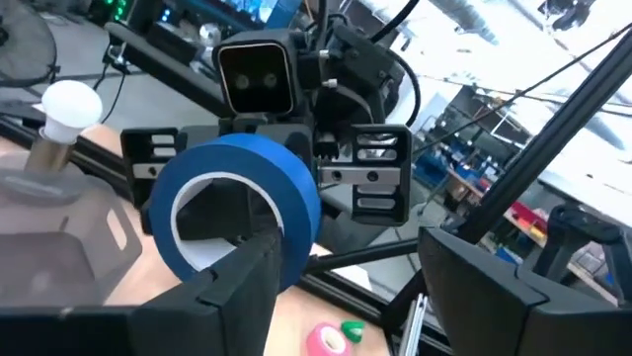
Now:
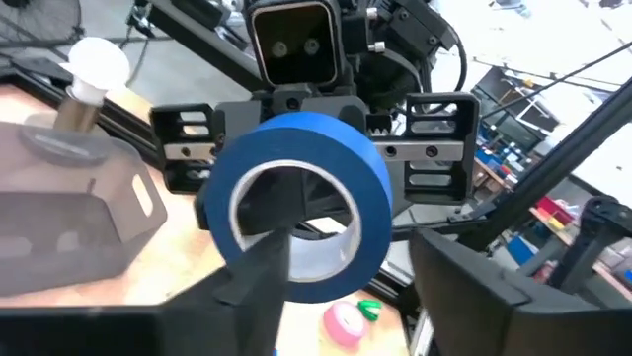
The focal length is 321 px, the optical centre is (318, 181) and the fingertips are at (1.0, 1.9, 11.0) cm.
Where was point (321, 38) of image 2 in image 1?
[279, 73]
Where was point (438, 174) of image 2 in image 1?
[382, 197]
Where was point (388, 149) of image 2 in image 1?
[335, 174]
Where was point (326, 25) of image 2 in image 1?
[282, 62]
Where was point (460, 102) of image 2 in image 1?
[396, 133]
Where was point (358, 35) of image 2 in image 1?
[313, 72]
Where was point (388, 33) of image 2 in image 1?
[342, 69]
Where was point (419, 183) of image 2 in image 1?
[365, 206]
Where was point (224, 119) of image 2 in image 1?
[186, 140]
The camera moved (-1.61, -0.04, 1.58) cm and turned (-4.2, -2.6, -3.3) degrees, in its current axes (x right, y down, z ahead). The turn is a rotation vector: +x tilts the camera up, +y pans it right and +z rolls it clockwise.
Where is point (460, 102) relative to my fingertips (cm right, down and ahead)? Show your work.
Match in image 1: (396, 133)
Lens distortion: small
With the camera's turn undone = (396, 133) rotated by (4.2, 2.6, 3.3) degrees = (416, 113)
Shift in x = 416 − 460 = -44 px
Pixels from centre = 416 − 318 = 98 px
Depth = (focal length × move right − pixels from centre × move ahead) / shift = (321 × (-1.61) − 98 × 1.58) / (-44) = (-516.81 − 154.84) / (-44) = -671.65 / (-44) = 15.3 cm
Right of the camera = (x − centre x) × depth / focal length = (460 − 318) × 15.3 / 321 = 6.8 cm
Down from the camera = (y − centre y) × depth / focal length = (102 − 181) × 15.3 / 321 = -3.8 cm
Offset = (right, down, depth) − fingertips = (6.8, -3.8, 15.3) − (1.0, 1.9, 11.0) = (5.8, -5.7, 4.3) cm
Between the fingers? no
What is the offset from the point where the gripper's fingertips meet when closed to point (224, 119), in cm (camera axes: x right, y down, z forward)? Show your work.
Match in image 1: (186, 140)
Lens distortion: small
With the camera's turn undone = (186, 140) rotated by (4.2, 2.6, 3.3) degrees = (204, 110)
Shift in x = 204 − 224 = -20 px
Pixels from centre = 204 − 318 = -114 px
Depth = (focal length × move right − pixels from centre × move ahead) / shift = (321 × (-1.61) − (-114) × 1.58) / (-20) = (-516.81 − (-180.12)) / (-20) = -336.69 / (-20) = 16.8 cm
Right of the camera = (x − centre x) × depth / focal length = (224 − 318) × 16.8 / 321 = -4.9 cm
Down from the camera = (y − centre y) × depth / focal length = (119 − 181) × 16.8 / 321 = -3.2 cm
Offset = (right, down, depth) − fingertips = (-4.9, -3.2, 16.8) − (1.0, 1.9, 11.0) = (-5.9, -5.1, 5.8) cm
Between the fingers? no
